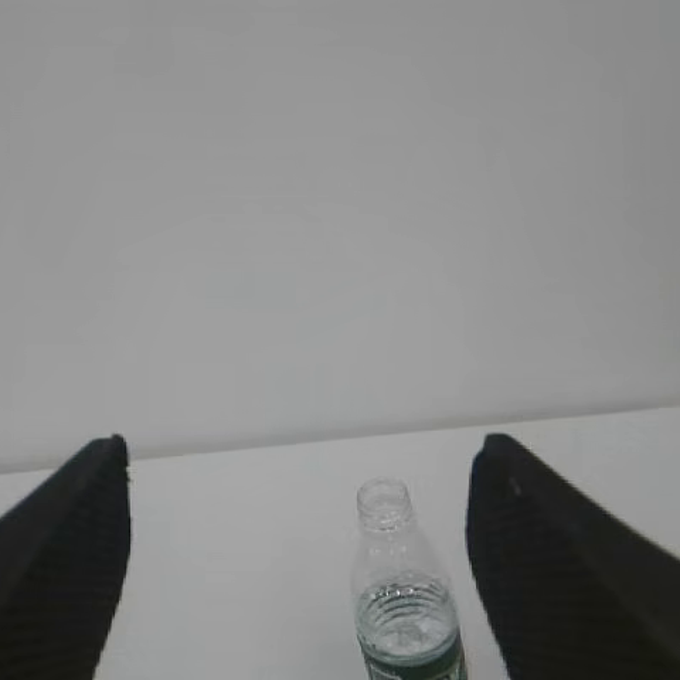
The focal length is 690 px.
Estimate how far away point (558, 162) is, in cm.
59.4
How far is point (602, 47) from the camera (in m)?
0.550
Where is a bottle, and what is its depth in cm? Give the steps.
Pixel: (407, 626)
Edge pixels: (353, 590), (445, 575)
Size in pixels = sqrt((445 - 353)^2 + (590 - 575)^2) = 93 px
Physical size: about 5.4 cm
Depth = focal length * physical size / size in pixels = 690 * 5.4 / 93 = 40.1 cm
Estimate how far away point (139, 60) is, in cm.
57.5
